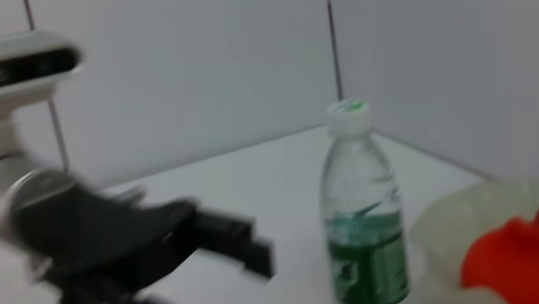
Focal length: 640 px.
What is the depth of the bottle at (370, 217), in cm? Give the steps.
True size ≈ 5.6 cm
Edges: (324, 222), (401, 214)
Apparent size = √((401 − 324)² + (222 − 214)²) = 77 px
Distance = focal length × true size ÷ apparent size = 640 × 5.6 ÷ 77 = 46.5 cm
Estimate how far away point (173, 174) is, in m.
0.862
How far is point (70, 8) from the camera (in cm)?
79.6
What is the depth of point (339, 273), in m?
0.472
